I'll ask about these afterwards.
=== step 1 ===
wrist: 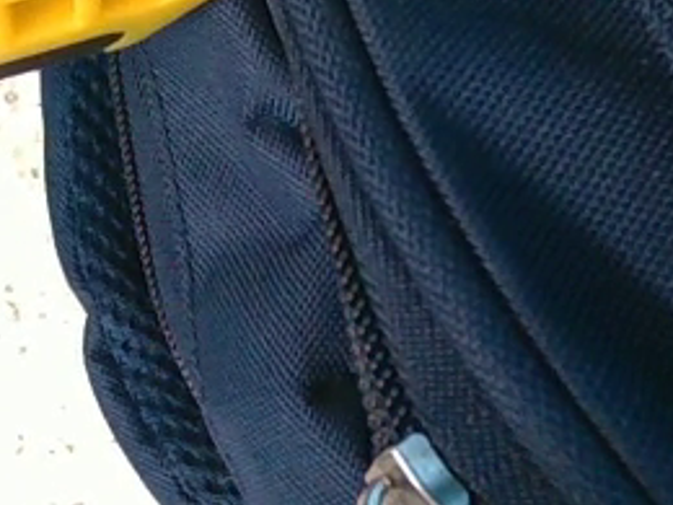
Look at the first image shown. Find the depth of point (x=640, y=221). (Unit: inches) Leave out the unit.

3.1

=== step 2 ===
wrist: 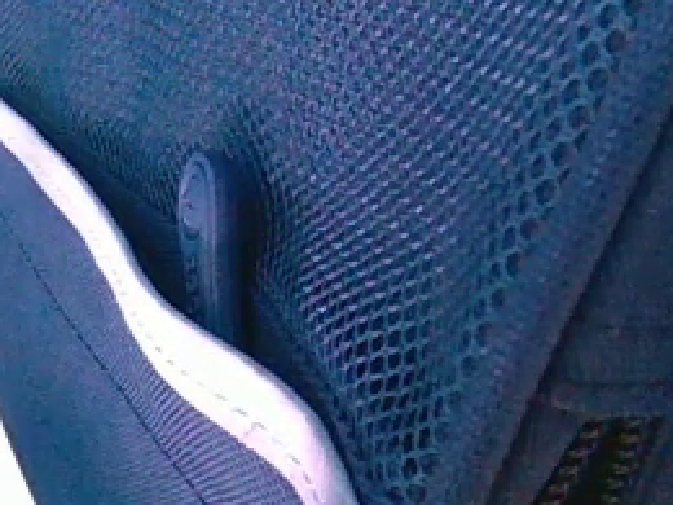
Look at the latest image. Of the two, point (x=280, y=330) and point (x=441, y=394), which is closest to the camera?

point (x=441, y=394)

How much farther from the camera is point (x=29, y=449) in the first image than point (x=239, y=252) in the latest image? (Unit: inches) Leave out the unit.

4.6

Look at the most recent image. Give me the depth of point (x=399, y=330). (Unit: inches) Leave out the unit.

3.7

